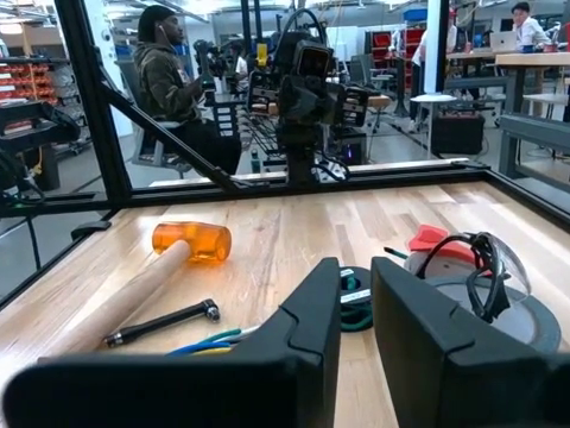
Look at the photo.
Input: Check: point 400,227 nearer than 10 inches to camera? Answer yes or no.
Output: No.
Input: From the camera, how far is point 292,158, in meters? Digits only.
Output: 0.746
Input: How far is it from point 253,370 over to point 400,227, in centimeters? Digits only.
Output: 56.7
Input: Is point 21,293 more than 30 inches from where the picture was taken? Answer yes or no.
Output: No.
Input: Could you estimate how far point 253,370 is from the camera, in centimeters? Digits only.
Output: 3.5
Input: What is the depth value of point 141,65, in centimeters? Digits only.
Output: 249.4
